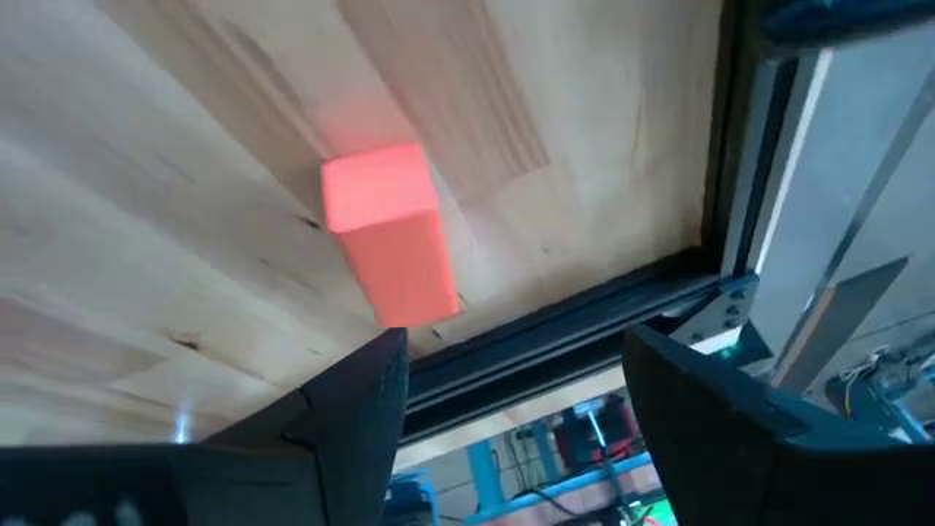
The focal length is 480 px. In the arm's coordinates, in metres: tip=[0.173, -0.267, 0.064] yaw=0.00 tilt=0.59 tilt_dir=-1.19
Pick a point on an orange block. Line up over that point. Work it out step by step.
Orange block: at (377, 190)
Where the gripper would land: (452, 146)
Offset right in the image ≈ -0.026 m
Offset up in the image ≈ 0.003 m
Image right, in the arm's axes = (cos(yaw), sin(yaw)) = (cos(0.00), sin(0.00)) = (1.000, 0.000)
Image up, in the arm's axes = (-sin(yaw), cos(yaw)) = (0.000, 1.000)
Move = offset right · image right + offset up · image up = -0.026 · (1.000, 0.000) + 0.003 · (0.000, 1.000) = (-0.026, 0.003) m
New position = tip + move = (0.173, -0.267) + (-0.026, 0.003) = (0.147, -0.264) m
Distance to move = √((-0.026)² + 0.003²) = 0.026 m
Lined up before the move (within 0.02 m)? 0.026 ≥ 0.02, so no
